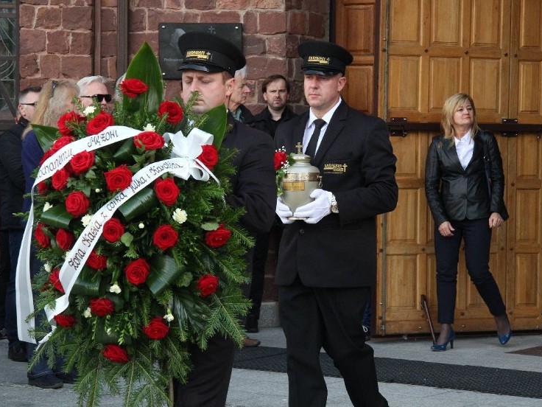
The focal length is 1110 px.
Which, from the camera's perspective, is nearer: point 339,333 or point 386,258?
point 339,333

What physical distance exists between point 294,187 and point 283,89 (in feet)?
14.6

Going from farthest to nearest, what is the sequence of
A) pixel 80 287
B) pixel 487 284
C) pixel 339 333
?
pixel 487 284
pixel 339 333
pixel 80 287

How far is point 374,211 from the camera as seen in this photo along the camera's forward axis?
570 centimetres

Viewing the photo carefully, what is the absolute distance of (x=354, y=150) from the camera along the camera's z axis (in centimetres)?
580

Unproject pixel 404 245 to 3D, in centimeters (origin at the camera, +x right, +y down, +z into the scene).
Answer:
(113, 35, 945)

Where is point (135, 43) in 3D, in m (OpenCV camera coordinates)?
(-1.26, -1.49, 10.34)

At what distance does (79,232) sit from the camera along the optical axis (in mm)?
3962

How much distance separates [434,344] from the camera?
9.10 m

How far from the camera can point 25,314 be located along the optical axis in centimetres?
603

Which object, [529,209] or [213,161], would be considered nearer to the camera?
[213,161]

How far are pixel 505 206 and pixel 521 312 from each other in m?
1.10

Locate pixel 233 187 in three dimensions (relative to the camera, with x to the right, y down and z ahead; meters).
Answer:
(-0.15, -0.06, 4.38)

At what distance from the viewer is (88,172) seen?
13.0ft

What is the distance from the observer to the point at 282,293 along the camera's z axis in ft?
19.4

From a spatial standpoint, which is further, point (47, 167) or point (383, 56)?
point (383, 56)

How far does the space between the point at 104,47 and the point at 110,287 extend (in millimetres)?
6700

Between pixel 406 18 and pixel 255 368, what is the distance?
325 cm

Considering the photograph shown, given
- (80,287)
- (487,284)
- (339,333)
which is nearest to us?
(80,287)

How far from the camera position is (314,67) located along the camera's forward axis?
5.87 meters

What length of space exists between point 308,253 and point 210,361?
1574mm

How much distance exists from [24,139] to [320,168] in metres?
2.58

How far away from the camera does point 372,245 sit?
5.88 meters
